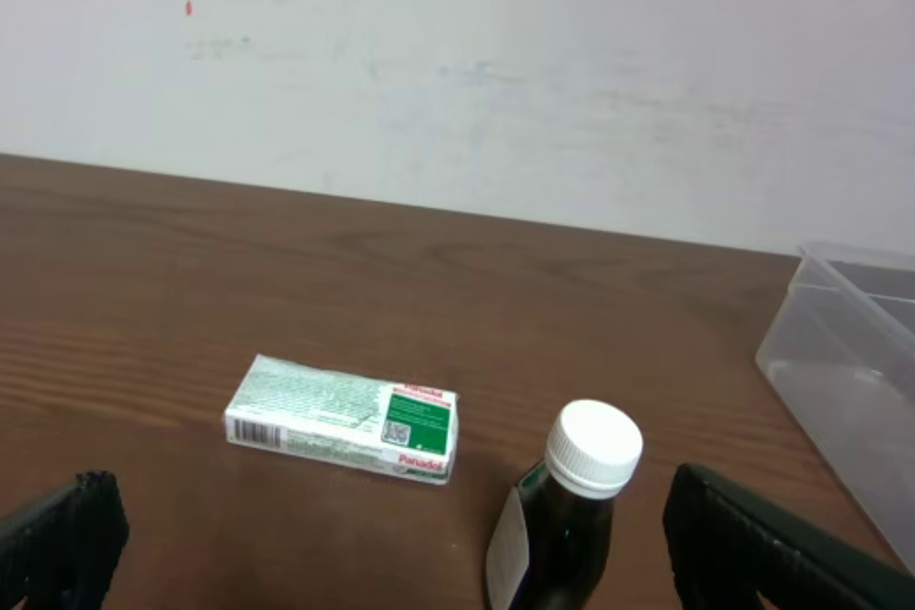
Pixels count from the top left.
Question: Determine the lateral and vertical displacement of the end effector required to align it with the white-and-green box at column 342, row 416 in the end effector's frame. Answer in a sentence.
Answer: You'd move 0.8 inches left and 4.8 inches down.

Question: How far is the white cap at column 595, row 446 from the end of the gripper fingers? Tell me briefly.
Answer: 4.9 inches from the fingertips.

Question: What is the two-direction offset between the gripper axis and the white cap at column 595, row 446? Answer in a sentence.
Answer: Go 2.9 inches right and 2.4 inches down.

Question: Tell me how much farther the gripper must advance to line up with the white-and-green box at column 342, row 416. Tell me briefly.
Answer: About 6.9 inches, forward only.

